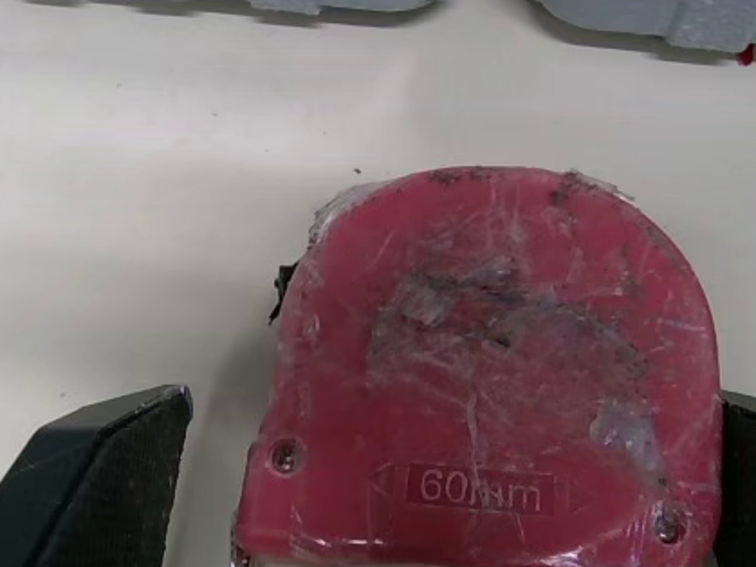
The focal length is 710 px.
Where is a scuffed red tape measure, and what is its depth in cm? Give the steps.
Position in the image: (497, 399)
Opposite edges: (278, 352), (718, 397)
Size in pixels = √((718 − 278)² + (397 − 352)²) = 442 px
Real size ≈ 5.3 cm
Distance from the camera = focal length × real size ÷ size in pixels = 710 × 5.3 ÷ 442 = 8.5 cm
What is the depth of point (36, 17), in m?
0.136
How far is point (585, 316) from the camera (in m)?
0.086
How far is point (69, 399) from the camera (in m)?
0.106
